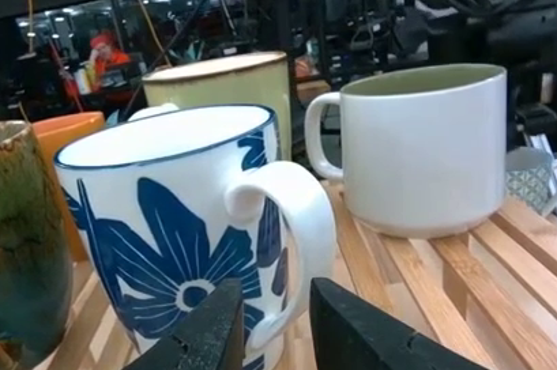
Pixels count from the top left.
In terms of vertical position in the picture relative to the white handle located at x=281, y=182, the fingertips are further down.
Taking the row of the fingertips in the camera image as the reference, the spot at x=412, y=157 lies above it.
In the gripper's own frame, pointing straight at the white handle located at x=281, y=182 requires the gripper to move up.
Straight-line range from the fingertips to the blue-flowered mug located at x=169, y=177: 0.05 m.
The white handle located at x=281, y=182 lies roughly 0.04 m from the fingertips.
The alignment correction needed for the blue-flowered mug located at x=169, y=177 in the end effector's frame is 0.03 m left and 0.02 m up.
